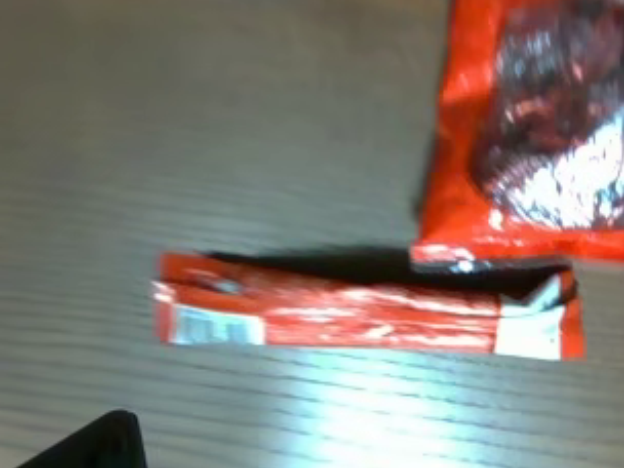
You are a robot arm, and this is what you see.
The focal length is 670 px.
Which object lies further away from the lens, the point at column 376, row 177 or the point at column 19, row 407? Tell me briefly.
The point at column 19, row 407 is the more distant one.
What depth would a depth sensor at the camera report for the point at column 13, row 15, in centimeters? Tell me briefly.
23.0 centimeters from the camera.
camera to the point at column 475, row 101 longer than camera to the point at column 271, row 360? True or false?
False.
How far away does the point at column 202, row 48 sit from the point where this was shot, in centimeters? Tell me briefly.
Around 22.7 centimeters.
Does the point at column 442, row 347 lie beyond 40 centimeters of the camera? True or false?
False.
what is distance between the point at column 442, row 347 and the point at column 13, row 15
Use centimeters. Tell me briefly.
Straight line: 18.5 centimeters.
